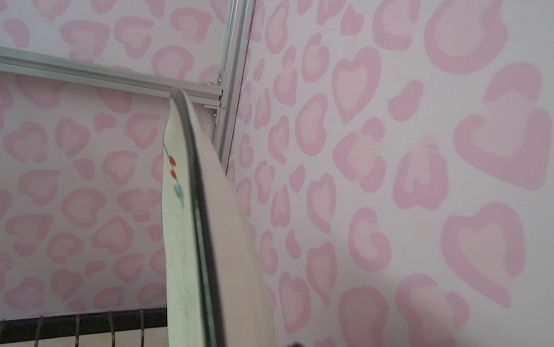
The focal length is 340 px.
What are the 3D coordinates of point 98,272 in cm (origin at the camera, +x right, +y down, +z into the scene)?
(-34.8, 18.0, 63.2)

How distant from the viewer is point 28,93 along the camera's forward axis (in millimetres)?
496

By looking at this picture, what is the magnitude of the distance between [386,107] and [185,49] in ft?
1.277

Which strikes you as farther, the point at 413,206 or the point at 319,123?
the point at 319,123

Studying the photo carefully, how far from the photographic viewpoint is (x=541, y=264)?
0.223 m

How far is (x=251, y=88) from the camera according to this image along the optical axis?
58.1cm

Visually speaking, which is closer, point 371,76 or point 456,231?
point 456,231

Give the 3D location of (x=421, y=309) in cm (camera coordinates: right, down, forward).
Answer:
(12.0, 10.6, 29.0)

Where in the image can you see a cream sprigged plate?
(196,268)

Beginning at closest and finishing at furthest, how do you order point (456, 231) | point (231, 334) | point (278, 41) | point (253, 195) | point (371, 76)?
point (231, 334) < point (456, 231) < point (371, 76) < point (278, 41) < point (253, 195)

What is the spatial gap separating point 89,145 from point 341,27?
1.449 ft

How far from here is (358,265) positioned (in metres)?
0.351

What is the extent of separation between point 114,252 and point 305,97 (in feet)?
1.518

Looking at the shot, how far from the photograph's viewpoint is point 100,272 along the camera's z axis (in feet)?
2.079

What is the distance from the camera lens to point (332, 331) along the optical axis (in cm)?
37.5

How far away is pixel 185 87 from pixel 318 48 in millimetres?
251

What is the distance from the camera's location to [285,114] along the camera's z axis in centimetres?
49.0

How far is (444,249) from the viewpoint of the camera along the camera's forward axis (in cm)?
27.7
